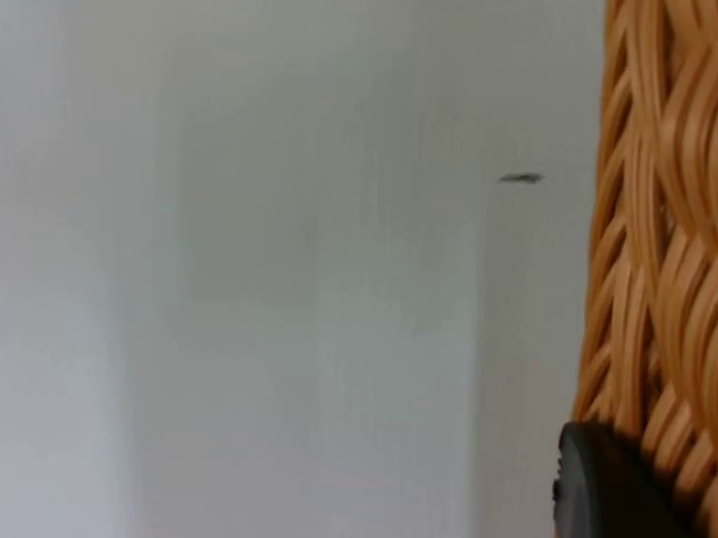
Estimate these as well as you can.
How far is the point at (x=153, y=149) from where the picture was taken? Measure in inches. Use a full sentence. From the viewpoint of this photo, the point at (x=153, y=149) is 6.5 inches away.
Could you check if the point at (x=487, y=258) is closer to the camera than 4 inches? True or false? false
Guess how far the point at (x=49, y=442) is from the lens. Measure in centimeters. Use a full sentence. Relative to the camera, the point at (x=49, y=442) sits at a depth of 16.9 centimeters.
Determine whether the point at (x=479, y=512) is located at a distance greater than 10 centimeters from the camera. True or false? true
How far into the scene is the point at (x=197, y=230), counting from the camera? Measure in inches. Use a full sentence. The estimated depth of the point at (x=197, y=230) from the camera is 6.8 inches.
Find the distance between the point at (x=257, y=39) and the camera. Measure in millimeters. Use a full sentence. The camera is separated from the point at (x=257, y=39) by 170 millimeters.
